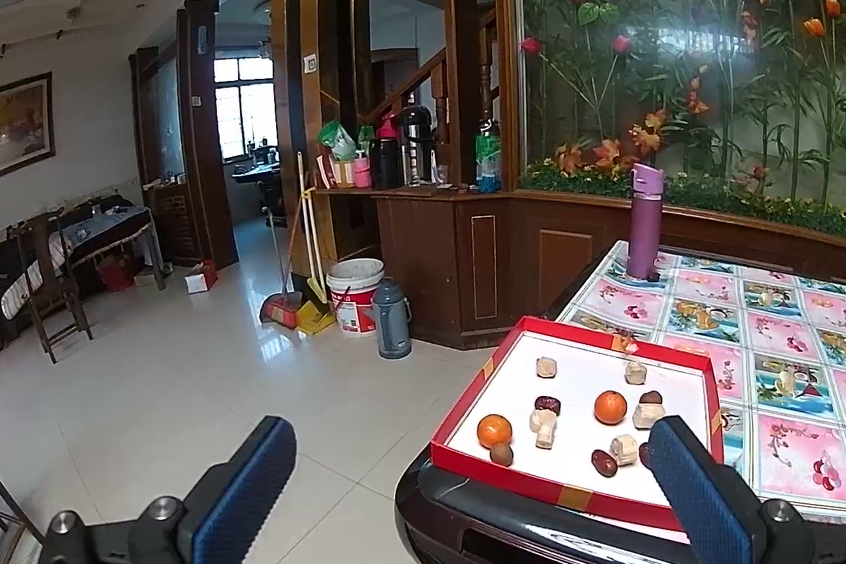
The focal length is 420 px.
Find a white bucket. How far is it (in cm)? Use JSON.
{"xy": [351, 281], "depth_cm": 198.1}
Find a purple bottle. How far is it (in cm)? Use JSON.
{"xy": [646, 207], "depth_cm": 71.8}
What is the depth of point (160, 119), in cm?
317.5
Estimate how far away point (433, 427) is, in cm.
147.6
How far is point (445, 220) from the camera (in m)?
1.70
